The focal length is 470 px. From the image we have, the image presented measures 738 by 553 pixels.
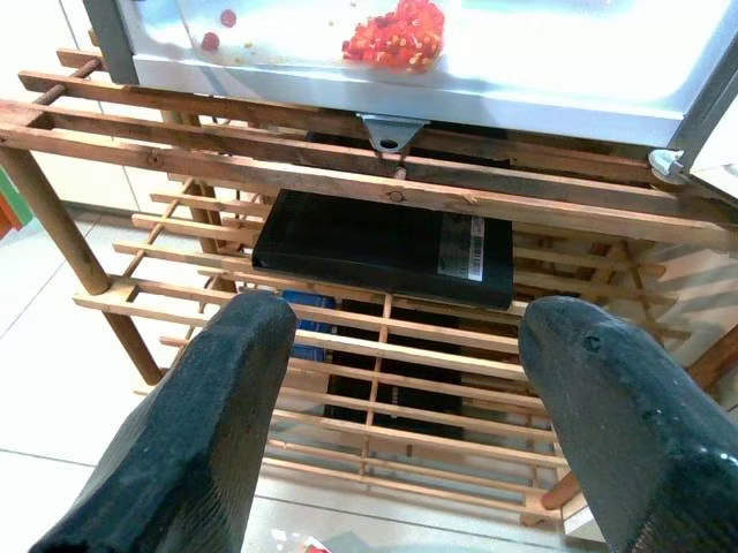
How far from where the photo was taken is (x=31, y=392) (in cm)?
86.1

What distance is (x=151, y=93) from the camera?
0.356 meters

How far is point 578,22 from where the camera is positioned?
0.280 metres

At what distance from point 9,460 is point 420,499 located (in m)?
0.698

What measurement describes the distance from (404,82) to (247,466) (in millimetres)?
291

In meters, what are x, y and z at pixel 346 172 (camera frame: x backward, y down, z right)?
(-0.334, -0.071, -0.015)

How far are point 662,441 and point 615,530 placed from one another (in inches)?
0.87

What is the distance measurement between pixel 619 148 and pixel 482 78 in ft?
0.383

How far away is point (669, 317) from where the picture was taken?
0.487 meters

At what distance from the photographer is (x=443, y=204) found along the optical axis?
326mm

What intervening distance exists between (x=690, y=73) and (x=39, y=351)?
109.5cm

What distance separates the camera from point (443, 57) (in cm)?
29.8

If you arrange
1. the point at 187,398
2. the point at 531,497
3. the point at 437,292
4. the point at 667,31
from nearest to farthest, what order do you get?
the point at 187,398
the point at 667,31
the point at 437,292
the point at 531,497

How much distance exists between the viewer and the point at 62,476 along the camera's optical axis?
76.9cm

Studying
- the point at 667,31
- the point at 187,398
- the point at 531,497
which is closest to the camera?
the point at 187,398

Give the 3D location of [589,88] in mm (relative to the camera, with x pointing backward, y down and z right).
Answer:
(-303, -121, 147)

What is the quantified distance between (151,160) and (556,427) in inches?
12.54

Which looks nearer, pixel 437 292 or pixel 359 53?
pixel 359 53

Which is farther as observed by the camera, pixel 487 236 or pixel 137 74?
pixel 487 236

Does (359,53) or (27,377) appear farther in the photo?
(27,377)

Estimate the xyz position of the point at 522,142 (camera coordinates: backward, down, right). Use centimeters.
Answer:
(-33.6, -9.4, 11.3)

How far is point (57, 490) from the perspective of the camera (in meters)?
0.754

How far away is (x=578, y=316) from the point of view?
8.3cm
